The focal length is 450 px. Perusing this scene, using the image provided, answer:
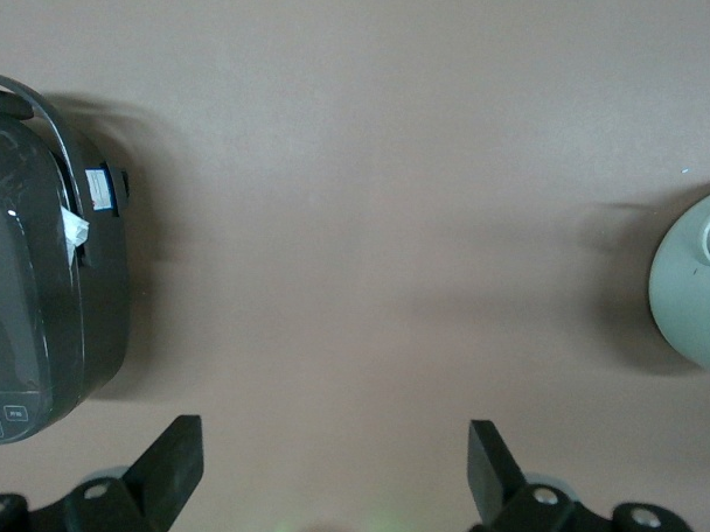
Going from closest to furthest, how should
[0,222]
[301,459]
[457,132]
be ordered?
[0,222]
[457,132]
[301,459]

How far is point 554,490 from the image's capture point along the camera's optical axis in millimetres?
106

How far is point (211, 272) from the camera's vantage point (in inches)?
24.32

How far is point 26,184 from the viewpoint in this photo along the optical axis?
0.44 metres

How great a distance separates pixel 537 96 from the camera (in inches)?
21.76

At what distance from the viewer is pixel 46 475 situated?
27.38 inches

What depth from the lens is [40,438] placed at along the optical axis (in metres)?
0.68

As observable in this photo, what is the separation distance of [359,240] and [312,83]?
0.671ft

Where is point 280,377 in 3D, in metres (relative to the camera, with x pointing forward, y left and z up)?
(0.644, 0.105, -0.159)

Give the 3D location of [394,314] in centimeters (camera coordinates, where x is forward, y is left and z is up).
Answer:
(61.7, -5.3, -6.6)

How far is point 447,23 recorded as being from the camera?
1.777ft

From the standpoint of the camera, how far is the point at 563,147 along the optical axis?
56.3cm

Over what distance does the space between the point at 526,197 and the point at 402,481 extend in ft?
1.47

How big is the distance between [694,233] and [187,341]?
2.109 feet

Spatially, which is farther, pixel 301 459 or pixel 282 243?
pixel 301 459

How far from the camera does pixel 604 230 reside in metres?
0.58

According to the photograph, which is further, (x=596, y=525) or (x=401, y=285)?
(x=401, y=285)

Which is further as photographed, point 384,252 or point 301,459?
point 301,459

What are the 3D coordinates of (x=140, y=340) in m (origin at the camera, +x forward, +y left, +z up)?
(0.643, 0.303, -0.105)

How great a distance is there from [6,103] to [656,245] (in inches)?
29.87

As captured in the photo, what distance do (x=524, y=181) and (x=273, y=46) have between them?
0.35 meters

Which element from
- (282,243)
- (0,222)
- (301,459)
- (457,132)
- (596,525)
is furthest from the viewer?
(301,459)

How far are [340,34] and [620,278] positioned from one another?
0.48 metres
